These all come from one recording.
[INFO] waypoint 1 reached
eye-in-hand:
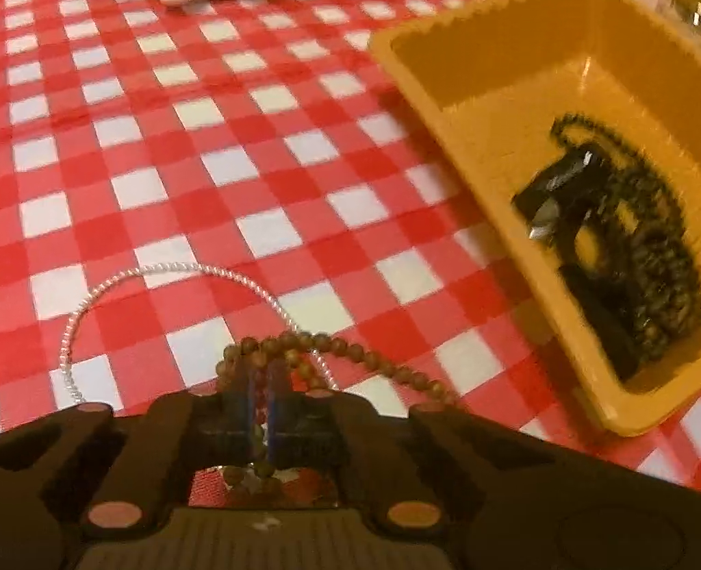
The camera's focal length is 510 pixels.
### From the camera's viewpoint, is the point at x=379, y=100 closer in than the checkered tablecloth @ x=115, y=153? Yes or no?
no

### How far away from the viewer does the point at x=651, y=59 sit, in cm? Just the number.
29.4

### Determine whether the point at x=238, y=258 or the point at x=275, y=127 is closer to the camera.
point at x=238, y=258

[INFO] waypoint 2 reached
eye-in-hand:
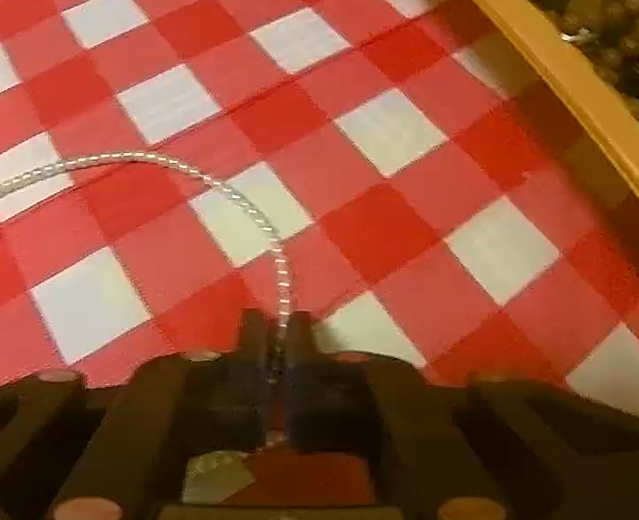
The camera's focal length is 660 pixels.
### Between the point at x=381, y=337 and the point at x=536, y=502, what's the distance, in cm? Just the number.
10.3

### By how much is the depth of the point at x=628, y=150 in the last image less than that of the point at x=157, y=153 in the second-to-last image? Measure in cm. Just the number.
13.0

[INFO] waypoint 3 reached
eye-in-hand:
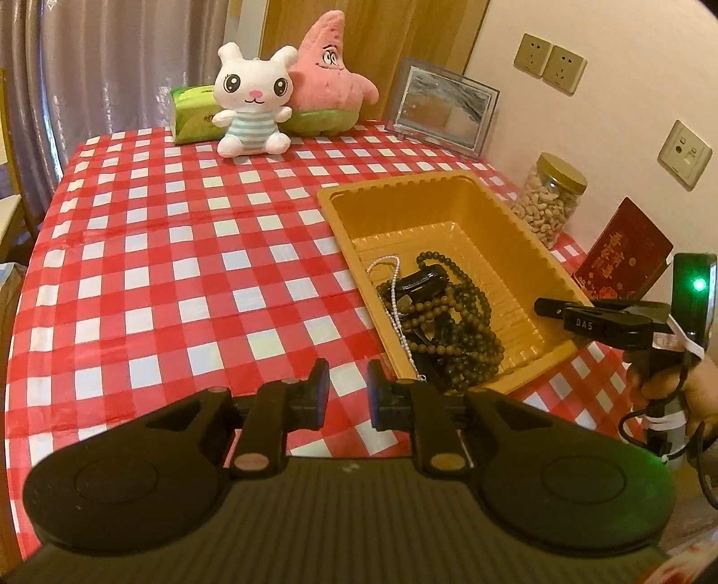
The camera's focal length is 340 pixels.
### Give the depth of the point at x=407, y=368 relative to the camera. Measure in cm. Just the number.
23.3

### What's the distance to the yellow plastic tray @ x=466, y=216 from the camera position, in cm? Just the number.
42.1

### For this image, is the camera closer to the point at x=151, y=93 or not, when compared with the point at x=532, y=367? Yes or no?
no

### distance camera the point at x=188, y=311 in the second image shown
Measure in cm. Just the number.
17.7

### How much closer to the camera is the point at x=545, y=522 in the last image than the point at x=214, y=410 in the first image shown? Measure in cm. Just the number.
6.4

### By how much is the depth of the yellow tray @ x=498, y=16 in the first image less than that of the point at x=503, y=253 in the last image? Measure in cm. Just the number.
6.6

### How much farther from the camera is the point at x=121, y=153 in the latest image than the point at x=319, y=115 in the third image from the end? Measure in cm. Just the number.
10.4

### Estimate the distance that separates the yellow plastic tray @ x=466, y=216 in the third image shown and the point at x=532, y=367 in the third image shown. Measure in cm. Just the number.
24.0

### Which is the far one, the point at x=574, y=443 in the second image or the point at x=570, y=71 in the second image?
point at x=570, y=71 in the second image

